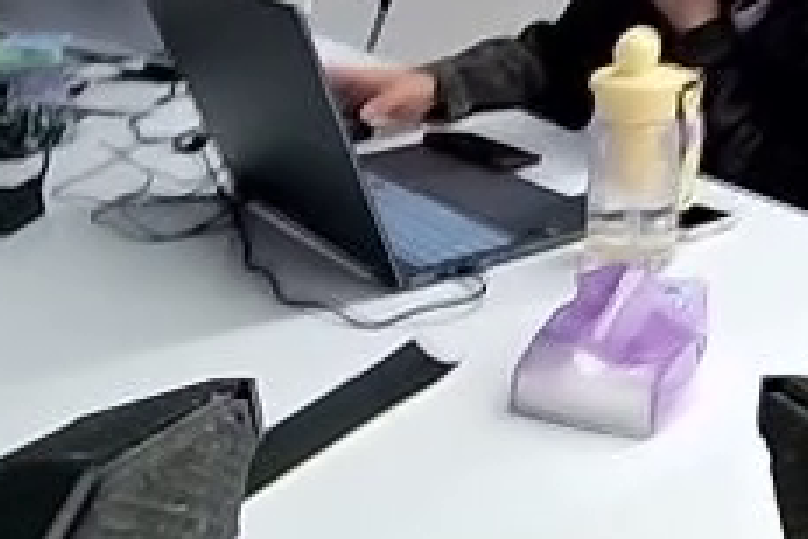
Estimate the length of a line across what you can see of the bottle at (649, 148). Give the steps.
Real size ≈ 8.3 cm
Edge pixels: (593, 146), (698, 150)
Size in the image = √((698 − 593)² + (150 − 146)²) = 105 px
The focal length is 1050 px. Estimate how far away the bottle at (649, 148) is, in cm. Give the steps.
Depth = focal length × real size / size in the image = 1050 × 8.3 / 105 = 83.0 cm
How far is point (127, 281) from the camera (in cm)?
83.1
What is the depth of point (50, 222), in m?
0.951
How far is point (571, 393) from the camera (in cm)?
61.1
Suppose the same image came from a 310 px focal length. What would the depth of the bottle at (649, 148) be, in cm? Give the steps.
Depth = focal length × real size / size in the image = 310 × 8.3 / 105 = 24.5 cm
